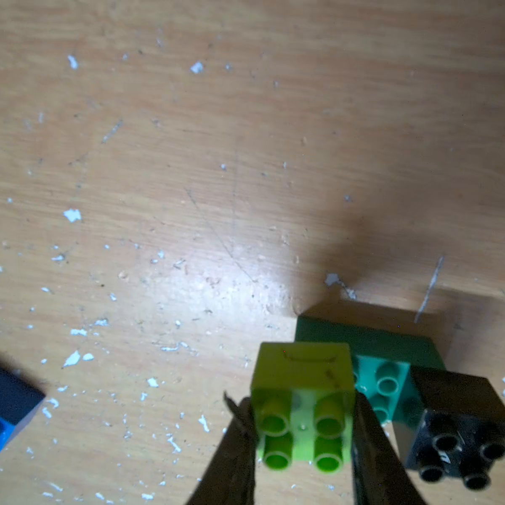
- What move in the gripper's own frame would carry the fingertips to the lime square brick at pixel (302, 386)?
- right 0.002 m; up 0.019 m; back 0.006 m
